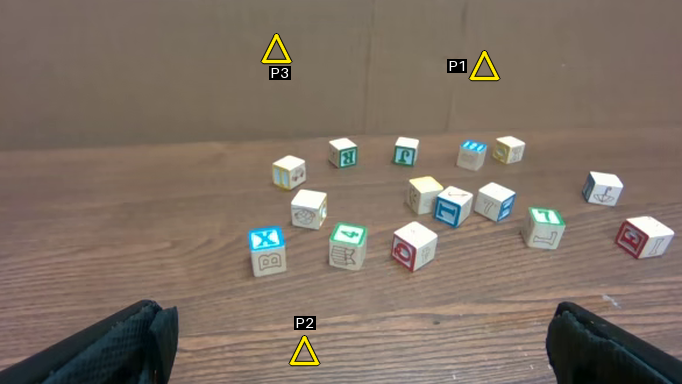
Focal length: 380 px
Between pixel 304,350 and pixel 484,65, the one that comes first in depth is pixel 304,350.
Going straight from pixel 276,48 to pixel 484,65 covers 34 cm.
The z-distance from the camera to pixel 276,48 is 56 cm.
